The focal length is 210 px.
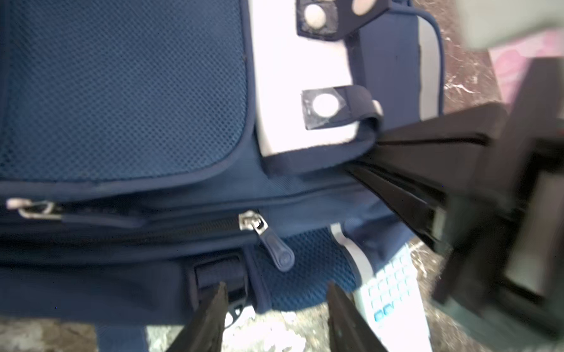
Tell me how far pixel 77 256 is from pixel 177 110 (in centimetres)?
8.2

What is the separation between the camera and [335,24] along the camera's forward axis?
133 millimetres

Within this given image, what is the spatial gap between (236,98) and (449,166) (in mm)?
96

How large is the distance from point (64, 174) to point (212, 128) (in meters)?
0.057

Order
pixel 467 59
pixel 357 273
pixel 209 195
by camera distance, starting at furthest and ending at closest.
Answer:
1. pixel 467 59
2. pixel 357 273
3. pixel 209 195

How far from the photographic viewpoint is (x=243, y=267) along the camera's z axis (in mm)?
122

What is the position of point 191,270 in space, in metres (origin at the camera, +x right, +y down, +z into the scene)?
(-0.049, 0.048, 0.113)

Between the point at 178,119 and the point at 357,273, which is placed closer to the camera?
the point at 178,119

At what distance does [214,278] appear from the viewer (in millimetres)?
114

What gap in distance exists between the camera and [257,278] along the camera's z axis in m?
0.124

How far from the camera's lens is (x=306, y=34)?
12.6 cm

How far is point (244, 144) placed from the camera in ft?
0.344

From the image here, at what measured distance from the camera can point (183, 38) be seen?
100 mm

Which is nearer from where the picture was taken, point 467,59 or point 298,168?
point 298,168

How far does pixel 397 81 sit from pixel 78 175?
207 mm

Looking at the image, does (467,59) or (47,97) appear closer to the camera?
(47,97)

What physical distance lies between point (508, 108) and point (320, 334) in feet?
0.641

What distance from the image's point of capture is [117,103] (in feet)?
0.284

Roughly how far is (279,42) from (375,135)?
0.242 ft

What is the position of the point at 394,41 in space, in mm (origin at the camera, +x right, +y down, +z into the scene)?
(90, -101, 172)

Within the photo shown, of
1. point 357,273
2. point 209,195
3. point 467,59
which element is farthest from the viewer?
point 467,59

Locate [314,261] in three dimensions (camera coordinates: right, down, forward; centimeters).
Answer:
(2.2, 5.5, 14.8)

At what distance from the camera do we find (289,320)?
0.179 m
